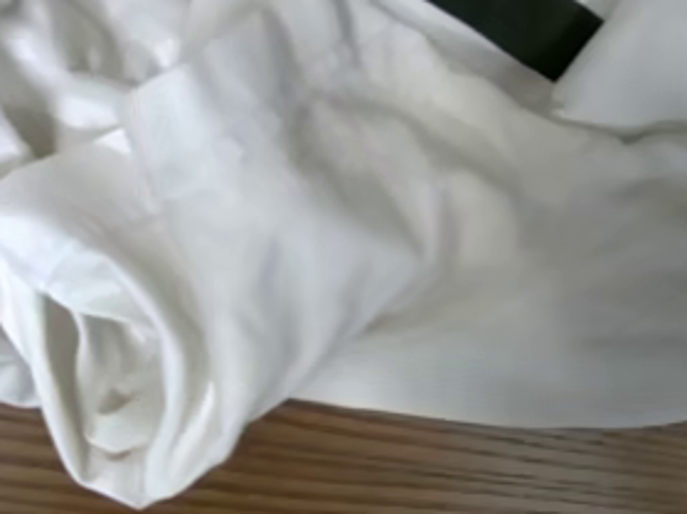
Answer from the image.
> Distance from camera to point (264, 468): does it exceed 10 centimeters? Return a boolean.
True
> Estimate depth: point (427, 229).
20.7 centimeters.
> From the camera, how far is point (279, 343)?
19.6 centimeters.
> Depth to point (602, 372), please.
27.4 centimeters.
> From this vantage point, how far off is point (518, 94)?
22.3 centimeters.
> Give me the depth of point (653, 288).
25.4 centimeters.
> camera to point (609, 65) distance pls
21.6 centimeters.
